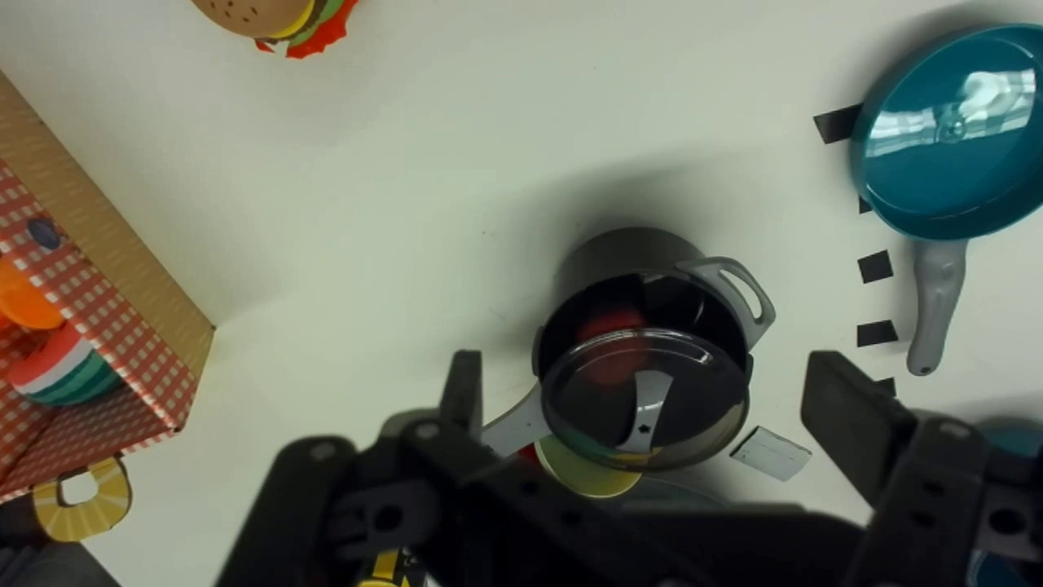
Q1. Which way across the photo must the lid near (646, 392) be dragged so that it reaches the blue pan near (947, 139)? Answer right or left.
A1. right

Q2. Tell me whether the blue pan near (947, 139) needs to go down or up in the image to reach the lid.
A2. down

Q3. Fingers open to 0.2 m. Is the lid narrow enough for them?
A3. yes

